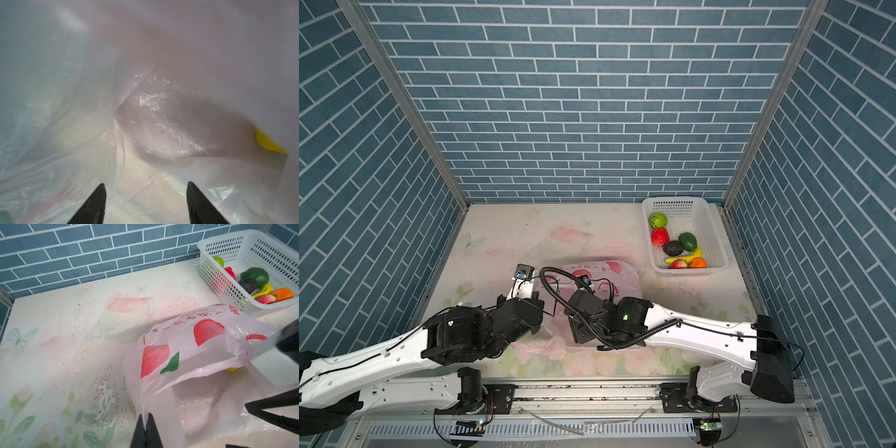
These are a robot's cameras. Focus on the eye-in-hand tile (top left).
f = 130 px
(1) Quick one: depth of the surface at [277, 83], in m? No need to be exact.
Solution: approx. 0.22 m
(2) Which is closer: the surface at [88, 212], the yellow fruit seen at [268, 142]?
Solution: the surface at [88, 212]
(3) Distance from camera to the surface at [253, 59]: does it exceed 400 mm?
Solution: no
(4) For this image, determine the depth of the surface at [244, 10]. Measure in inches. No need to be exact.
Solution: approx. 10 in
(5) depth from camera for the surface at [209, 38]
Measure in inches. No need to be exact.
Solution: approx. 10 in
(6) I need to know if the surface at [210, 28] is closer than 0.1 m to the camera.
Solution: no
